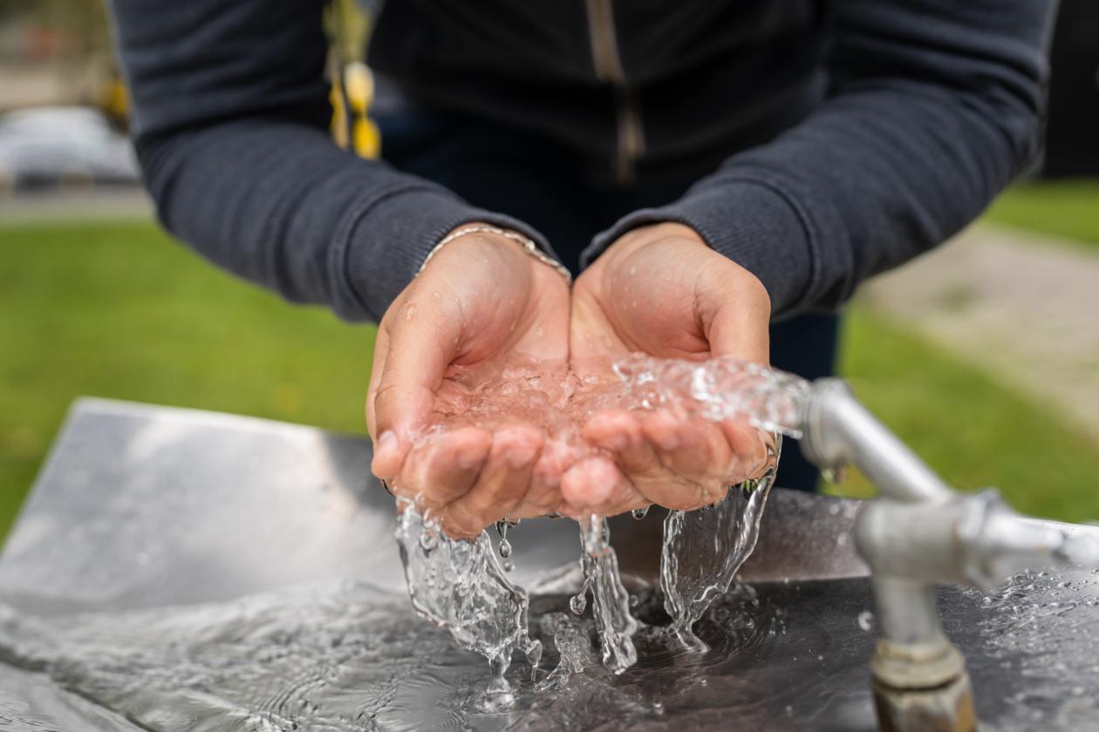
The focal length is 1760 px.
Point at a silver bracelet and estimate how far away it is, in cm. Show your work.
Pixel: (506, 235)
Edges: (443, 237), (571, 274)
Span in pixels = √((571 − 443)² + (274 − 237)²) = 133 px
Real span ≈ 6.8 cm
Distance from the camera = focal length × real span / span in pixels = 1760 × 6.8 / 133 = 90.0 cm
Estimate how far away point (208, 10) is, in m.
0.968
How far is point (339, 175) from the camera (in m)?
0.944
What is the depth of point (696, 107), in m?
1.050
